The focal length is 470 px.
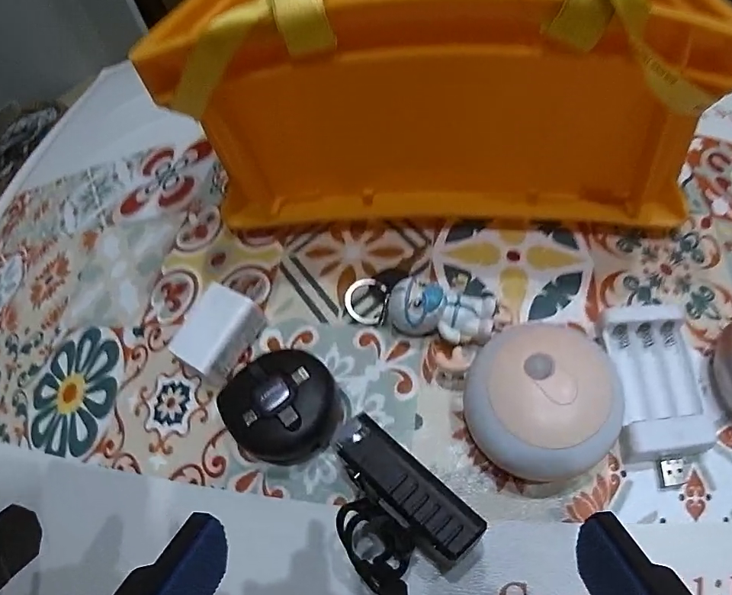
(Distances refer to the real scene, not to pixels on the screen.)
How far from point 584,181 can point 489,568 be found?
210mm

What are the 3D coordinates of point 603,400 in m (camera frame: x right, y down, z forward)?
(0.097, 0.039, 0.172)

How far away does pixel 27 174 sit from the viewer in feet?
1.642

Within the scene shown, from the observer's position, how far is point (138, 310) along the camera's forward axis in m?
0.296

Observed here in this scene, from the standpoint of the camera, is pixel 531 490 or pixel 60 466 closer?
pixel 531 490

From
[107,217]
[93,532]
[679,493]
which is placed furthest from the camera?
[107,217]

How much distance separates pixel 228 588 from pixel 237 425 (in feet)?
0.262

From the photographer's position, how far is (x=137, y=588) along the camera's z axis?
0.073m

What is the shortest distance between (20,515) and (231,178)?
0.739 ft

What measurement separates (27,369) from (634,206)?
0.432m

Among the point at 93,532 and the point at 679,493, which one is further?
the point at 93,532

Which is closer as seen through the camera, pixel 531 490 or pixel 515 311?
pixel 531 490

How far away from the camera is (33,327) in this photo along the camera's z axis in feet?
1.051

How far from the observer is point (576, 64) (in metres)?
0.174

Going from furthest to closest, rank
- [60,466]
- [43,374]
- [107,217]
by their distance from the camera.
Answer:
[107,217]
[43,374]
[60,466]

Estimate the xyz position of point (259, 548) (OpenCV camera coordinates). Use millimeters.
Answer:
(-52, 115, 194)

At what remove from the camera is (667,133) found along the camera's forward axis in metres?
0.193

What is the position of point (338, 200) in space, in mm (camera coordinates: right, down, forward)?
(-17, -60, 284)

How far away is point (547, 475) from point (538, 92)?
171 millimetres

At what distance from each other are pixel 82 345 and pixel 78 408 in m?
0.050

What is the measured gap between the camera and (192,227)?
327 mm

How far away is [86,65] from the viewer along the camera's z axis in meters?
1.377

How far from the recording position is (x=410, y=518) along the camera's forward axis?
6.44 inches
